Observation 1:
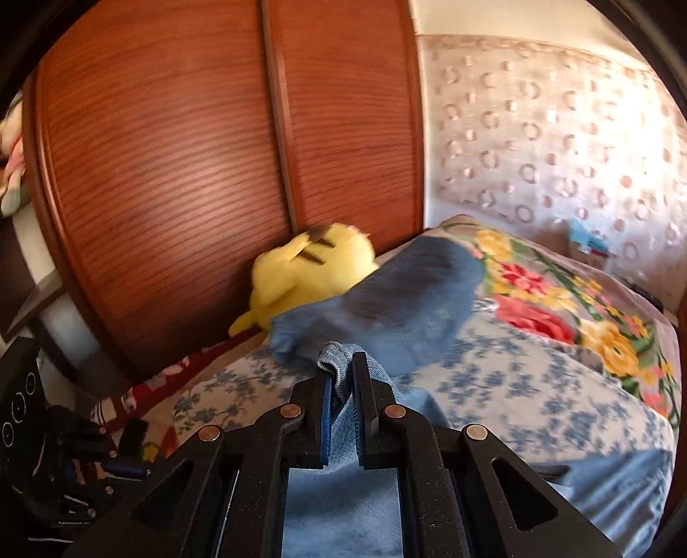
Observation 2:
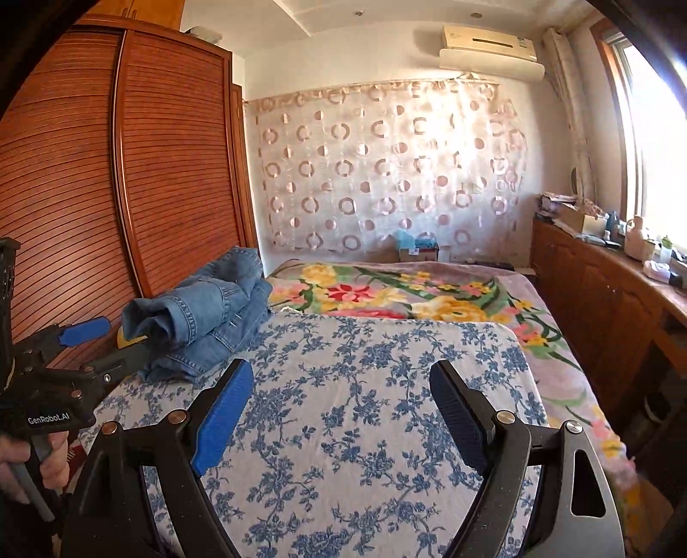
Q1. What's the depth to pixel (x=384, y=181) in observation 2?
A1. Looks like 169.9 centimeters.

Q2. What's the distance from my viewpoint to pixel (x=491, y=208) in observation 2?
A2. About 170.0 centimeters from the camera.

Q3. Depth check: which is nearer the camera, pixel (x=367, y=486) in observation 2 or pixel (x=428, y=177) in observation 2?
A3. Pixel (x=367, y=486) in observation 2 is nearer.

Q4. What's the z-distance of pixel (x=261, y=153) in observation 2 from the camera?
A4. Maybe 167.0 centimeters.

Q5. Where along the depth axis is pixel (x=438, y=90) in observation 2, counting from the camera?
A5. It's about 136.7 centimeters away.

